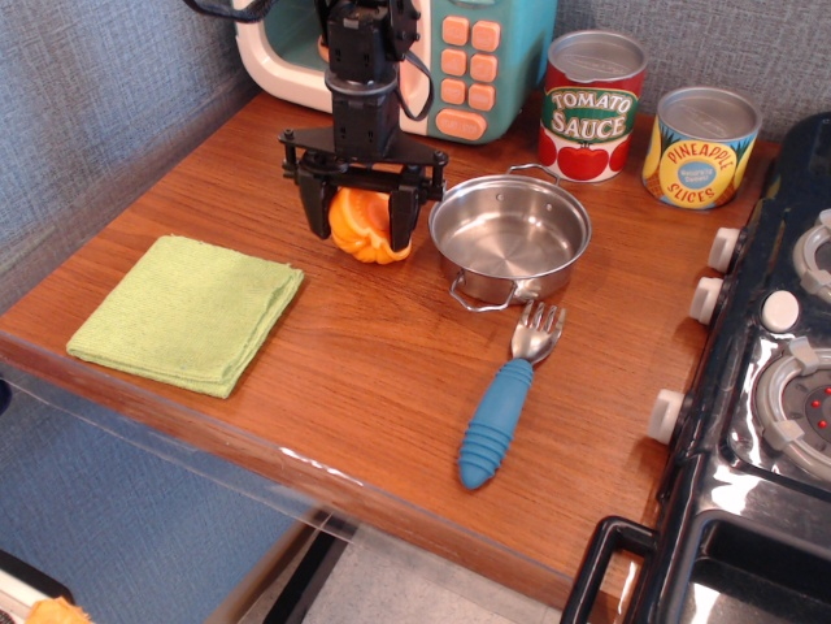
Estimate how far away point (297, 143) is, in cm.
46.7
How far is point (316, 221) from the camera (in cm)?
49.6
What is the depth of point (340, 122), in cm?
44.6
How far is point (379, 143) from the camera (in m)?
0.450
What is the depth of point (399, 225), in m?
0.481
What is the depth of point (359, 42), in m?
0.411
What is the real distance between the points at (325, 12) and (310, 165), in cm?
9.3
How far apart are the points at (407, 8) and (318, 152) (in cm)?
10.6
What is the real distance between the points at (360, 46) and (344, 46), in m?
0.009
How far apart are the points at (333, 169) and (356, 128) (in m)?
0.041
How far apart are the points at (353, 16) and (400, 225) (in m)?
0.125
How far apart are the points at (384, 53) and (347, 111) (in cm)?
3.9
